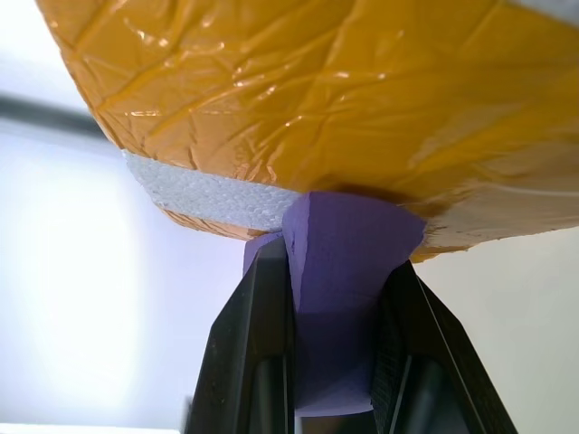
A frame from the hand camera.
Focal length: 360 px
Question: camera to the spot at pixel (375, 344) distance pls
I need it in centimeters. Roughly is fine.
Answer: 7 cm

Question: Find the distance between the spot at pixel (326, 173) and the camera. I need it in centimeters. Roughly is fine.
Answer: 6 cm

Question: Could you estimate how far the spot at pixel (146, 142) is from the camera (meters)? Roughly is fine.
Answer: 0.07 m

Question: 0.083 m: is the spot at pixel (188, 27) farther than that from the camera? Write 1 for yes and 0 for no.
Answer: 0

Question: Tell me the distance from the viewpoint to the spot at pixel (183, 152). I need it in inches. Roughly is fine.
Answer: 3 in

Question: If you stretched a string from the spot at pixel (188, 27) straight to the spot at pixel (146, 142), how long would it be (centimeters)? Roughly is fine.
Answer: 3 cm

